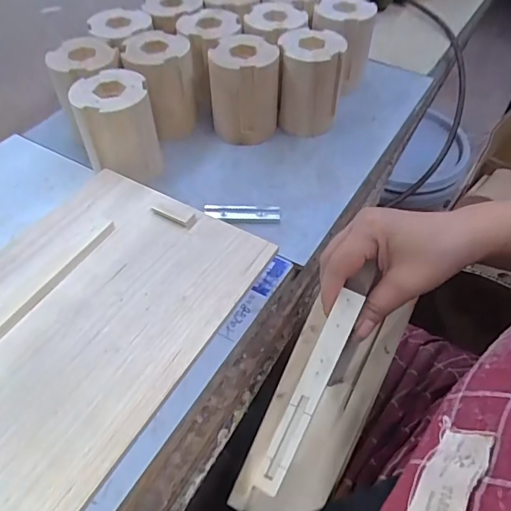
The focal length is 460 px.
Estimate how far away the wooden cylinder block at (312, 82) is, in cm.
56.1
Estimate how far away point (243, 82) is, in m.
0.519
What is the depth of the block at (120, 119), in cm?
50.5
